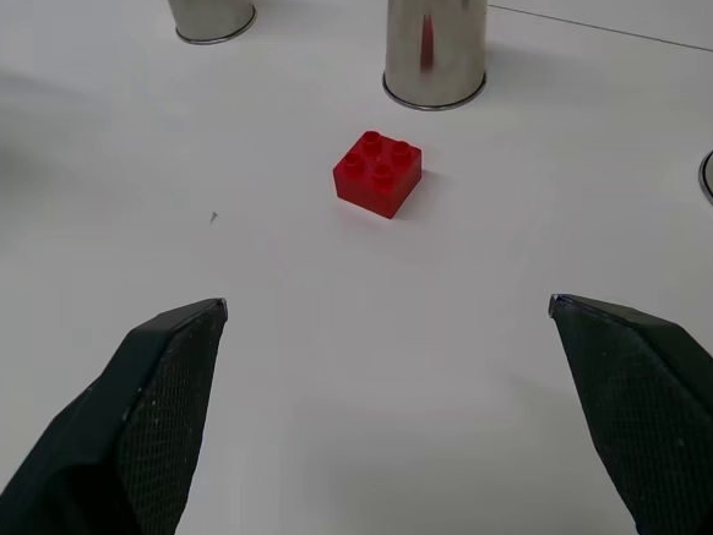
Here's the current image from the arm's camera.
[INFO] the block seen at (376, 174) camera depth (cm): 21.8
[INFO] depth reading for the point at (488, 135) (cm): 25.6
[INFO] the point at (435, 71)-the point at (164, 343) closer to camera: point at (164, 343)
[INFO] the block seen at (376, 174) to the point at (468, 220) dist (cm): 4.8
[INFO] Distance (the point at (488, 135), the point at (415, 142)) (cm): 3.8
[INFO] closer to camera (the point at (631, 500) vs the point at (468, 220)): point at (631, 500)
